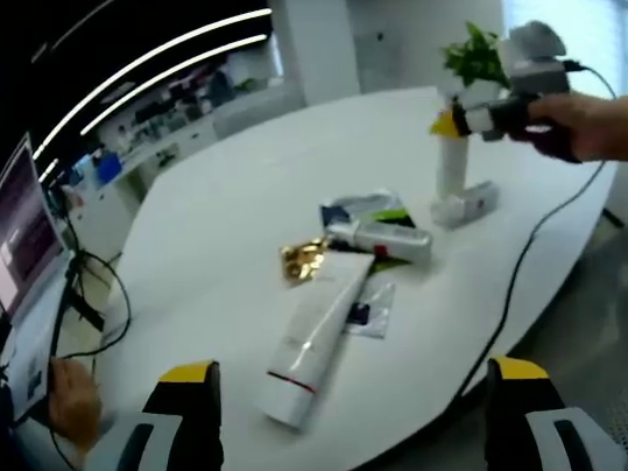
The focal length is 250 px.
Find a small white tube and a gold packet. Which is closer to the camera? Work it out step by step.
Small white tube: pixel (302, 358), depth ~ 18.6 cm
Gold packet: pixel (302, 259), depth ~ 30.2 cm
Depths: 18.6 < 30.2
Closer to the camera: small white tube
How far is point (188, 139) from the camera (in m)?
1.728
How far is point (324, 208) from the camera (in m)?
0.370
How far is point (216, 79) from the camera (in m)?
2.780
